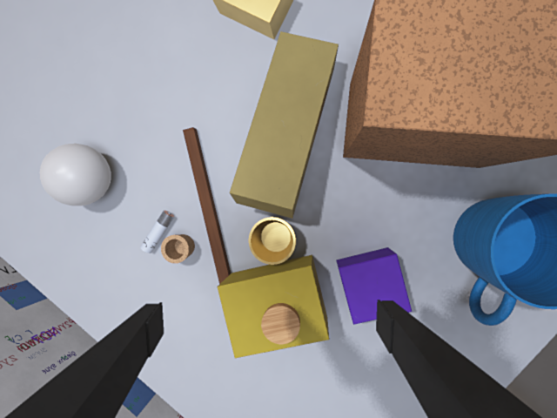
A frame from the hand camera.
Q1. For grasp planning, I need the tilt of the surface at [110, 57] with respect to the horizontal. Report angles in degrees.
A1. Approx. 0 degrees.

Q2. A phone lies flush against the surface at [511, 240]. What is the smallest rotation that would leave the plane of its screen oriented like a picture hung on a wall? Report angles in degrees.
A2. Approx. 90 degrees.

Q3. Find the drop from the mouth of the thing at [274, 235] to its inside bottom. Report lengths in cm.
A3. Approx. 3.5 centimetres.

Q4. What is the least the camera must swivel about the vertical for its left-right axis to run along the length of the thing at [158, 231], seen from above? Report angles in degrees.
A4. Approx. 56 degrees.

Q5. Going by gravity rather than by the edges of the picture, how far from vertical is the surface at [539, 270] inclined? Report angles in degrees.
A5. Approx. 4 degrees.

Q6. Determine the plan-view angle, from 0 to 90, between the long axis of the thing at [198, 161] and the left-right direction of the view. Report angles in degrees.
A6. Approx. 77 degrees.

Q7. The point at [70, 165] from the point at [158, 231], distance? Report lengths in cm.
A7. Approx. 10.9 centimetres.

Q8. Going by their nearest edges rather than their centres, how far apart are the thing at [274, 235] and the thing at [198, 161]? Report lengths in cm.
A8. Approx. 3.8 centimetres.

